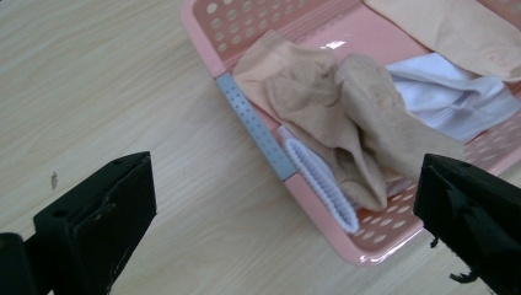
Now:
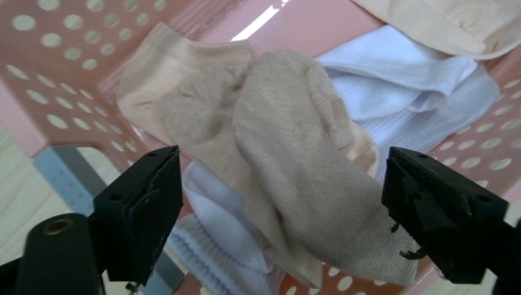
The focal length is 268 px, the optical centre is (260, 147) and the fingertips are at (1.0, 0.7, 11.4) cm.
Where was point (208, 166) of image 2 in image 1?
[299, 125]
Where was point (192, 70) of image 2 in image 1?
[289, 63]
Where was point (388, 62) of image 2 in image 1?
[436, 75]
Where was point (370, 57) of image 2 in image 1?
[422, 70]
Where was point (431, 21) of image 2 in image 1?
[469, 53]
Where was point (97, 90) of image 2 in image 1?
[224, 65]
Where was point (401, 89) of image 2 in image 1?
[446, 91]
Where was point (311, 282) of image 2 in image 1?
[380, 201]
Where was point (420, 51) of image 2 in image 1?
[459, 72]
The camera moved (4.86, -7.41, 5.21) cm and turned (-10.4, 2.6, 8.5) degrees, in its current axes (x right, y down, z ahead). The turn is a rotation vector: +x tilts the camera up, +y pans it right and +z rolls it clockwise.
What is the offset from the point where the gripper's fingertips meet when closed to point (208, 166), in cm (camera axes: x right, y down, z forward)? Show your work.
In image 1: (299, 125)
Lens distortion: small
Without the rotation = (299, 125) rotated by (10.4, -2.6, -8.5) degrees = (280, 70)
Disparity in y = 70 - 166 = -96 px
Pixels from centre = 70 - 147 = -77 px
Depth = (focal length * move down - pixels from centre * move ahead) / disparity = (268 * (-7.41) - (-77) * 5.21) / (-96) = (-1985.88 - (-401.17)) / (-96) = -1584.71 / (-96) = 16.5 cm
Right of the camera = (x - centre x) * depth / focal length = (208 - 260) * 16.5 / 268 = -3.2 cm
Down from the camera = (y - centre y) * depth / focal length = (166 - 147) * 16.5 / 268 = 1.2 cm
From the fingertips = (right, down, depth) - fingertips = (-3.2, 1.2, 16.5) - (1.0, 0.7, 11.4) = (-4.2, 0.5, 5.1) cm
If I closed now, would that point be between the fingertips? no
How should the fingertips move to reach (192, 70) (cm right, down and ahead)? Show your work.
In image 1: (289, 63)
Lens distortion: small
Without the rotation = (289, 63) rotated by (10.4, -2.6, -8.5) degrees = (261, 3)
Disparity in x = 261 - 192 = 69 px
Pixels from centre = 261 - 260 = 1 px
Depth = (focal length * move right - pixels from centre * move ahead) / disparity = (268 * 4.86 - 1 * 5.21) / 69 = (1302.48 - 5.21) / 69 = 1297.27 / 69 = 18.8 cm
Right of the camera = (x - centre x) * depth / focal length = (192 - 260) * 18.8 / 268 = -4.8 cm
Down from the camera = (y - centre y) * depth / focal length = (70 - 147) * 18.8 / 268 = -5.4 cm
From the fingertips = (right, down, depth) - fingertips = (-4.8, -5.4, 18.8) - (1.0, 0.7, 11.4) = (-5.8, -6.1, 7.4) cm
If I closed now, would that point be between the fingertips? no
